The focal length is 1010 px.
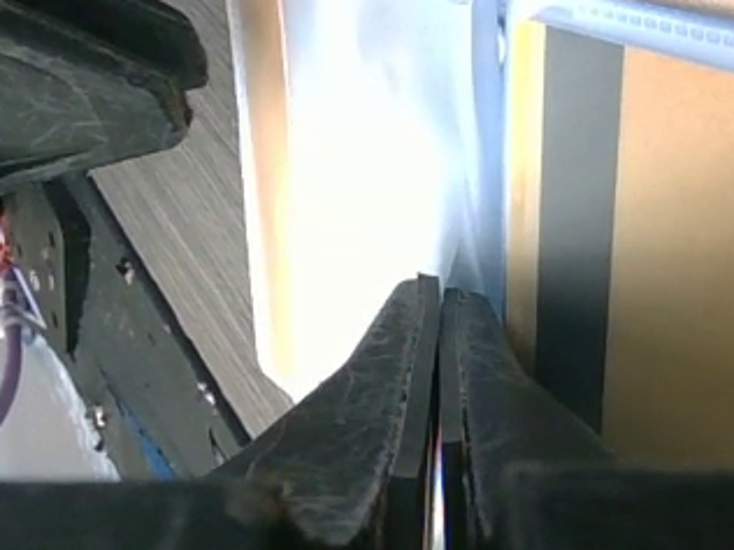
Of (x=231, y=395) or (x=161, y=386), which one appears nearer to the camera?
(x=231, y=395)

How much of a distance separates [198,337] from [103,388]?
10.0 cm

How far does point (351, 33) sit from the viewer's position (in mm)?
160

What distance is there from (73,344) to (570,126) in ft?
0.970

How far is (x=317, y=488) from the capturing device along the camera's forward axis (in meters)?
0.078

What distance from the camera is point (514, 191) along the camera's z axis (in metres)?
0.134

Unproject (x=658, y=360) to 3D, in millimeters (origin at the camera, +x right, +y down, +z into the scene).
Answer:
(35, 10, 119)

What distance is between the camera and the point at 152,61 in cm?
16.8

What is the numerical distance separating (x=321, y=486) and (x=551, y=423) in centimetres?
2.4

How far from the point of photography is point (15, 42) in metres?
0.155

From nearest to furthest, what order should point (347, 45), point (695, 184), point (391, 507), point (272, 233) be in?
point (391, 507) < point (695, 184) < point (347, 45) < point (272, 233)

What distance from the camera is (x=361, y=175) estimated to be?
0.554ft

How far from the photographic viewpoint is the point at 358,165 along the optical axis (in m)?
0.169

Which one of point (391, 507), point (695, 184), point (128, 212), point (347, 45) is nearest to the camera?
point (391, 507)

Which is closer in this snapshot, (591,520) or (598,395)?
(591,520)

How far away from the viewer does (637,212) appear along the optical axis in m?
0.115

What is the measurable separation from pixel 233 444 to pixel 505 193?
0.163 meters

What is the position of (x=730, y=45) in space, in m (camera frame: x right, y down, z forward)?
(0.037, -0.023, 0.099)

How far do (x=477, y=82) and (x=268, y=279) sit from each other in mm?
88

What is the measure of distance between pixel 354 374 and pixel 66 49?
8.2 centimetres

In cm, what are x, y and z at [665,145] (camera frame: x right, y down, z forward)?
(3.3, -1.4, 10.9)

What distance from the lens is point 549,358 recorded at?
0.446 ft

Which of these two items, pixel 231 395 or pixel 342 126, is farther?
pixel 231 395
